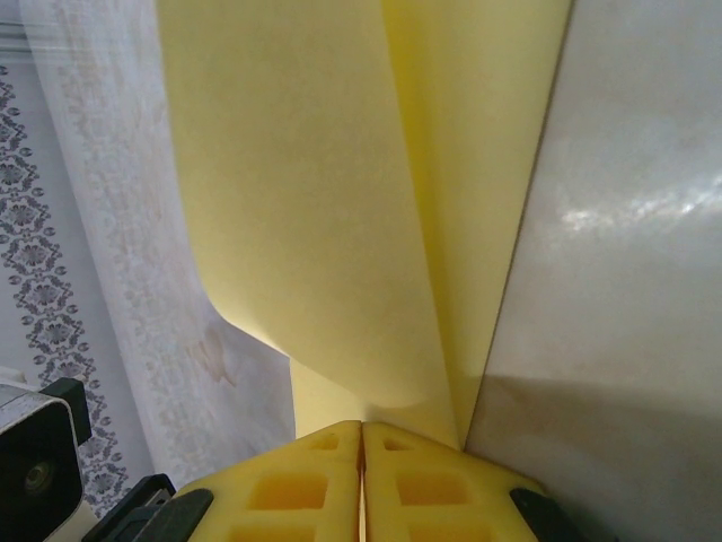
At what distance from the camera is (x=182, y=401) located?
0.999 feet

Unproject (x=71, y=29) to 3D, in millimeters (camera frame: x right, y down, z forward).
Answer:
(-195, -166, 296)

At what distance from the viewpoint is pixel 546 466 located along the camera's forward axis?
0.207 feet

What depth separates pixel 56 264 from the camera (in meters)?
0.646

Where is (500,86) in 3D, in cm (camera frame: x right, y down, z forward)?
(1.7, -2.3, 5.3)

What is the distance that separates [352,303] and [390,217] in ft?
0.068

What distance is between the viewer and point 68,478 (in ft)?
0.456

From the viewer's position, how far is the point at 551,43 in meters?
0.048

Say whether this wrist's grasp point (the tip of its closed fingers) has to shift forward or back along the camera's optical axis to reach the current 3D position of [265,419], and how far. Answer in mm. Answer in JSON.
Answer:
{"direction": "forward", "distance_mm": 70}

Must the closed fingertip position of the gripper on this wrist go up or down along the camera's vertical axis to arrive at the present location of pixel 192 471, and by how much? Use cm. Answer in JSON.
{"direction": "down", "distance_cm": 12.0}

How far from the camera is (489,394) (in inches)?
2.71

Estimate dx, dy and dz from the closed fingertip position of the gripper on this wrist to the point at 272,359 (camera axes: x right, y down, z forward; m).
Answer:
(-0.029, -0.009, 0.049)

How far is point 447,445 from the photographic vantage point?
7.8 cm

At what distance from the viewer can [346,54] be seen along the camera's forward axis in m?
0.069

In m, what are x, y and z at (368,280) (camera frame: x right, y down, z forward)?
(0.001, 0.001, 0.080)

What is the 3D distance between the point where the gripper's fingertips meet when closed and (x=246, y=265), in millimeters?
50

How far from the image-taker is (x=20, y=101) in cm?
63.4

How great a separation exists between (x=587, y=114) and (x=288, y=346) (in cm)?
8.2

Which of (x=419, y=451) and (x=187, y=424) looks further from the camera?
(x=187, y=424)

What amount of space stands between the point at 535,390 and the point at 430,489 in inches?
0.98

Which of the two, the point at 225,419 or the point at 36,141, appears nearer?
the point at 225,419

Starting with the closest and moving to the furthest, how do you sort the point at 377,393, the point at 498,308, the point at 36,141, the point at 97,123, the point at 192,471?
1. the point at 498,308
2. the point at 377,393
3. the point at 97,123
4. the point at 192,471
5. the point at 36,141

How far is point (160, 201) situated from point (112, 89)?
3.26 inches

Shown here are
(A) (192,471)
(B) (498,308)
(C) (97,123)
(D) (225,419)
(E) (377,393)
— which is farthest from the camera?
(A) (192,471)

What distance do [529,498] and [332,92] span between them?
0.069m

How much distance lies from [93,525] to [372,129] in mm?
184

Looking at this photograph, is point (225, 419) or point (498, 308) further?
point (225, 419)
